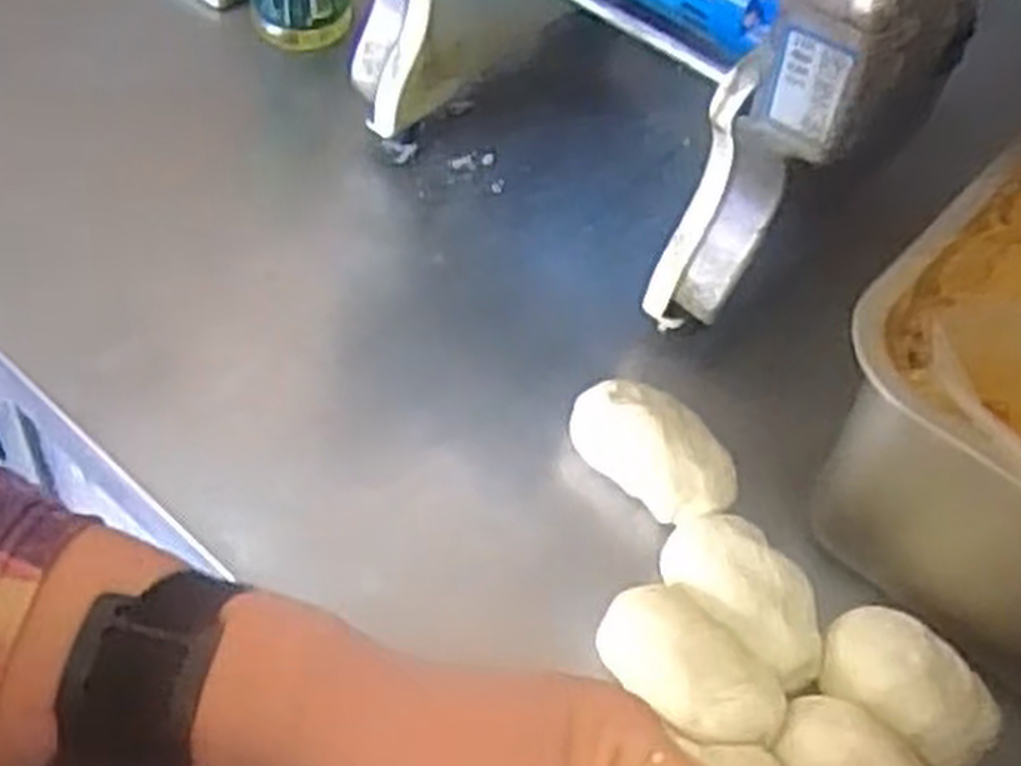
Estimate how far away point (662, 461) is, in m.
0.62
